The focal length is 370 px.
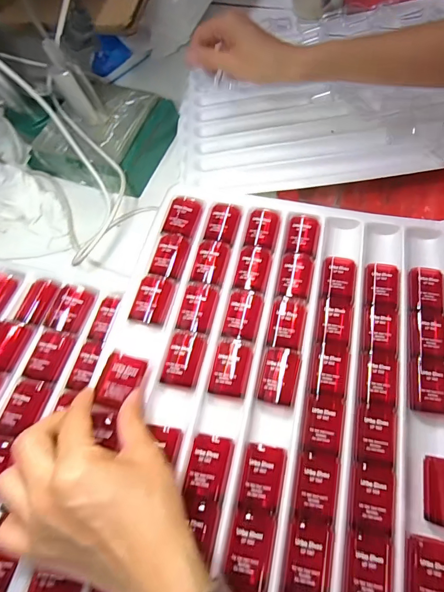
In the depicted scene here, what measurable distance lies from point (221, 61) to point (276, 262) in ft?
0.71

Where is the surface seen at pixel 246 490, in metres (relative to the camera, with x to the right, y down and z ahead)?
(0.024, 0.132, 0.311)

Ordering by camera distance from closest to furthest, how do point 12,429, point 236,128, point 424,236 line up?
point 424,236
point 12,429
point 236,128

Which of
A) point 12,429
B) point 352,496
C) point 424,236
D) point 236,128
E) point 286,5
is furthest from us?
point 286,5

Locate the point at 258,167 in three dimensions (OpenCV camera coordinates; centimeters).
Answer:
(4.2, -15.0, 40.4)

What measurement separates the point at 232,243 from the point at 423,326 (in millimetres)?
194

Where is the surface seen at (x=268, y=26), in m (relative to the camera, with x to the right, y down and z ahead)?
(0.063, -0.398, 0.469)

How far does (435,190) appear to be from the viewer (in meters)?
0.37

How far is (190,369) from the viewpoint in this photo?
0.35 m

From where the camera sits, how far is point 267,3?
53.3 cm

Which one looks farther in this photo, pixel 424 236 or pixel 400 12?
pixel 400 12

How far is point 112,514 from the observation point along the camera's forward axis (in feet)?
0.87

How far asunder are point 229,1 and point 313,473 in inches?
26.51

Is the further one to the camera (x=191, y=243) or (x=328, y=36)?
(x=328, y=36)

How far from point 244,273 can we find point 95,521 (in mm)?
191

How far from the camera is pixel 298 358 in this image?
0.33 meters

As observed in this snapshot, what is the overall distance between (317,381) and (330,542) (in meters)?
0.10

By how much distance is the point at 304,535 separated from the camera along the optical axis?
297 millimetres

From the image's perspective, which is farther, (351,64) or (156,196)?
(156,196)

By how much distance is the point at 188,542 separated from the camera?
263mm

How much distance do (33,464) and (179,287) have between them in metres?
0.16

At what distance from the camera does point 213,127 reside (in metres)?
0.44

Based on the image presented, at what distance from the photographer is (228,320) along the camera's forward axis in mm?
347
